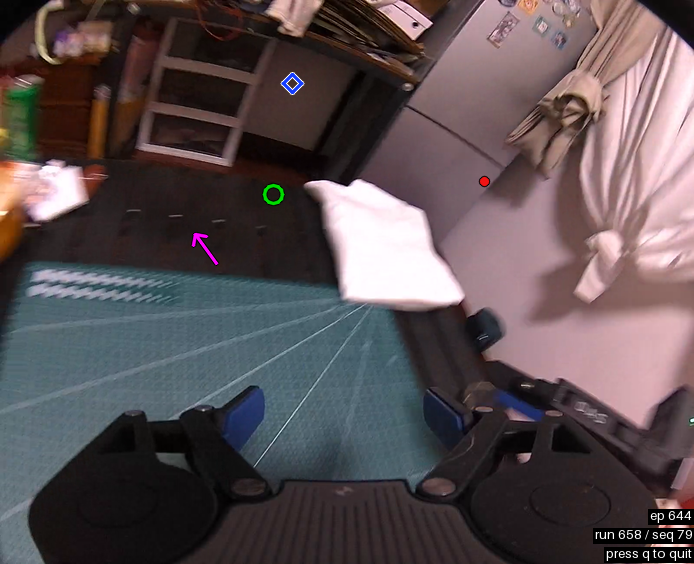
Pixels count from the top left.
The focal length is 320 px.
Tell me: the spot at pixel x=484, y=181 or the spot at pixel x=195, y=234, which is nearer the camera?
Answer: the spot at pixel x=195, y=234
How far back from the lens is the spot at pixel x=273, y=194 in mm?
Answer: Depth: 446 millimeters.
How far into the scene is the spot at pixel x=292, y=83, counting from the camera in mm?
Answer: Roughly 1152 millimeters from the viewpoint.
